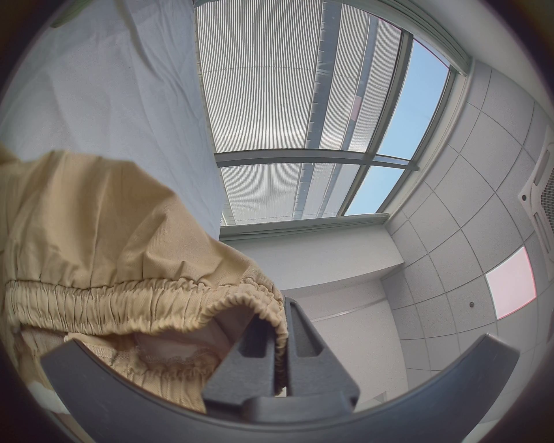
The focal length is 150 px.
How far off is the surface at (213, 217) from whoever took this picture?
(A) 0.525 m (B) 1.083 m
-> B
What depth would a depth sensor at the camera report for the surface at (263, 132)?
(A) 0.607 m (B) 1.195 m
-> B
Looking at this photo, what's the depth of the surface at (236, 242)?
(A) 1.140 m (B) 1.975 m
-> B
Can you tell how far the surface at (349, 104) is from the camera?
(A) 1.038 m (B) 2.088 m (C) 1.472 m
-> A
